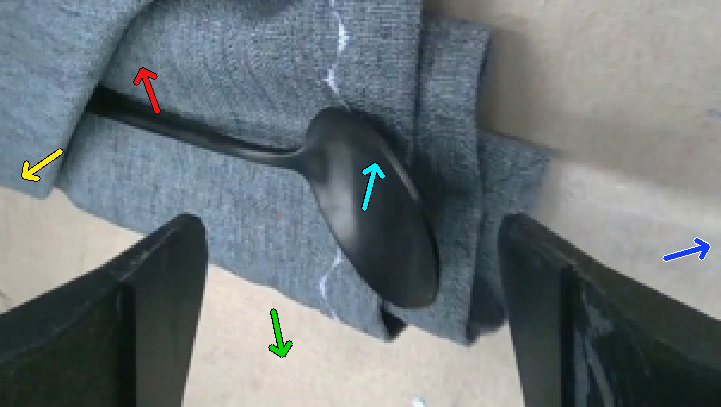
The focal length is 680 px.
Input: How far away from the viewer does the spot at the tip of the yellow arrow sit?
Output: Depth: 24.0 centimetres.
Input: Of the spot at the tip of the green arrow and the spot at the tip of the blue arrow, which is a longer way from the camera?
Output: The spot at the tip of the green arrow is further.
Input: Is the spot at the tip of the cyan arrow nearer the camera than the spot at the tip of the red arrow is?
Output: Yes.
